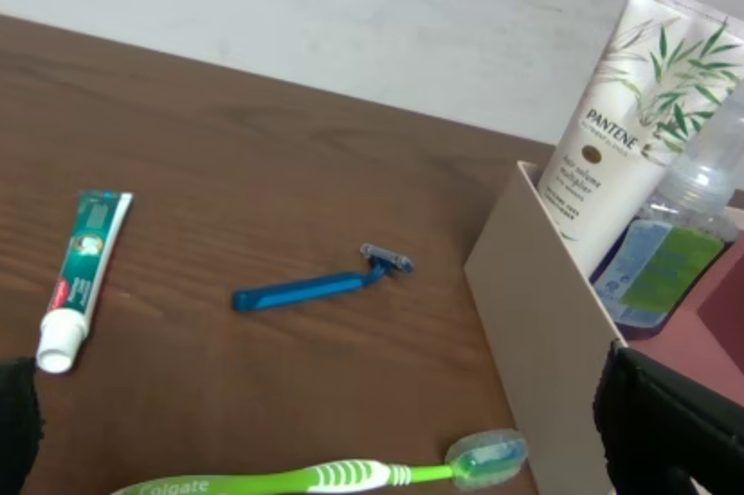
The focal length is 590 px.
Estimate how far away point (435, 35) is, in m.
0.588
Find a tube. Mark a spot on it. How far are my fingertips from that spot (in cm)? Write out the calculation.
Where the fingertips would meet: pixel (301, 383), depth ≈ 9.5 cm
Tube: pixel (681, 54), depth ≈ 27.6 cm
Forward = object depth - fingertip depth = 27.6 - 9.5 = 18.1 cm
Right of the fingertips ≈ 18.0 cm
Down from the fingertips ≈ -9.2 cm
Straight-line distance = √(forward² + right² + down²) = √(18.1² + 18.0² + (-9.2)²) = 27.1 cm
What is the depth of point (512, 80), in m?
0.612
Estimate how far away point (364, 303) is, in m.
0.362
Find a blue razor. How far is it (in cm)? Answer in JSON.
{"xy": [269, 297], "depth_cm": 33.3}
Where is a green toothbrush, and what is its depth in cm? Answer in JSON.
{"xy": [489, 454], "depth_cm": 26.7}
